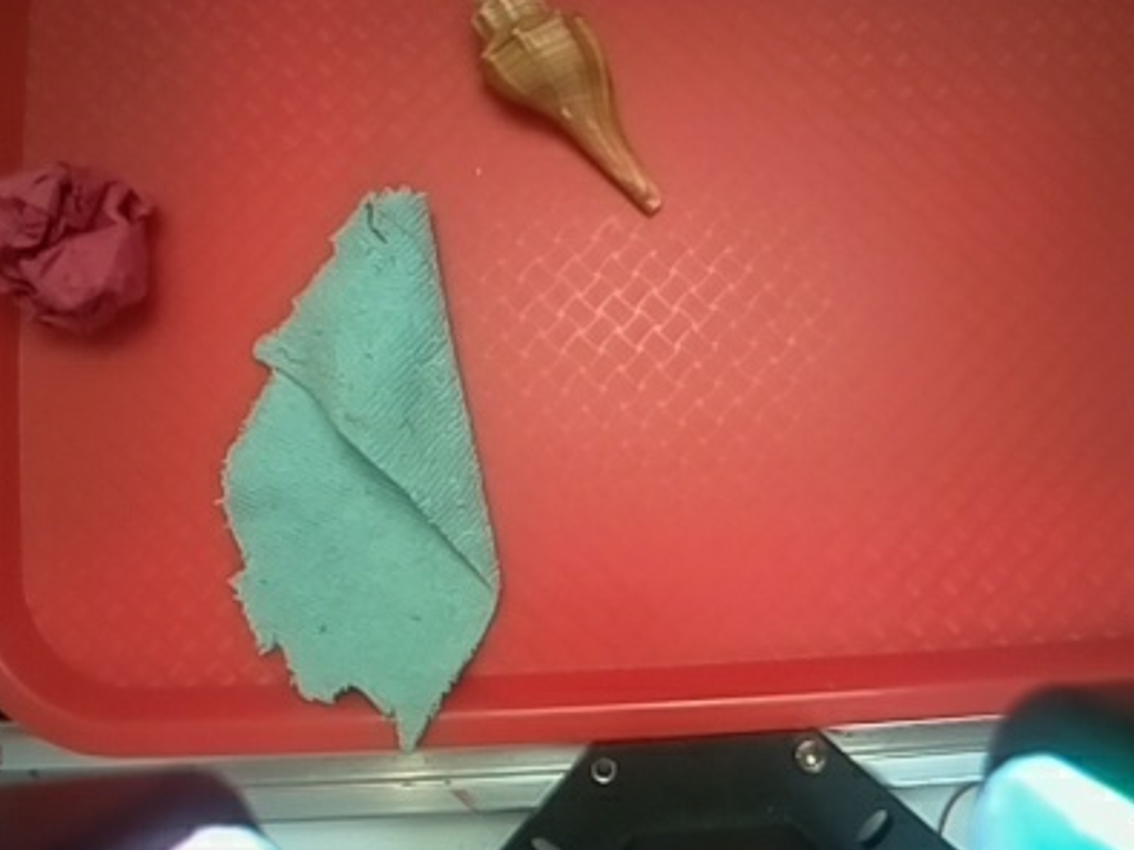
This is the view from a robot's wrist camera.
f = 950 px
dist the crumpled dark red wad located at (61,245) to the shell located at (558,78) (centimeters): 14.7
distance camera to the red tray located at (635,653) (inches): 11.1
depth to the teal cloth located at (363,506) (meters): 0.277
